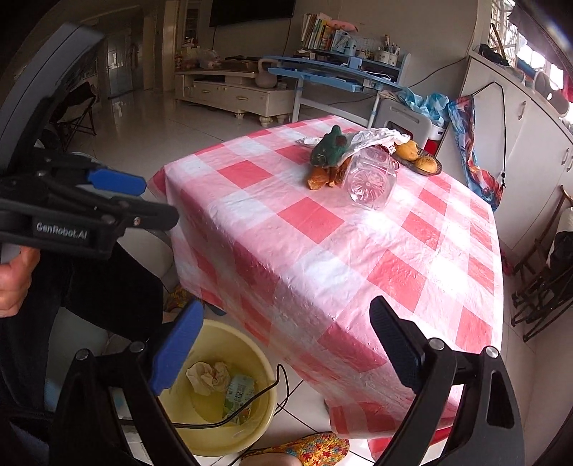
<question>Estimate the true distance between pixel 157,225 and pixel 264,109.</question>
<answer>1.603 meters</answer>
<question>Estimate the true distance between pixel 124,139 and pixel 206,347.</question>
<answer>1.932 meters</answer>
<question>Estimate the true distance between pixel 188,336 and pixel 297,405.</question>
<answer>0.498 meters</answer>
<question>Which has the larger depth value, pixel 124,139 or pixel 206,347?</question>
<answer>pixel 124,139</answer>
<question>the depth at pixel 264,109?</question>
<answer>1.411 meters</answer>
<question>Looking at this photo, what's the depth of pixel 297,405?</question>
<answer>0.424 meters</answer>
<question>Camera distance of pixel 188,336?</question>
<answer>0.084 meters</answer>
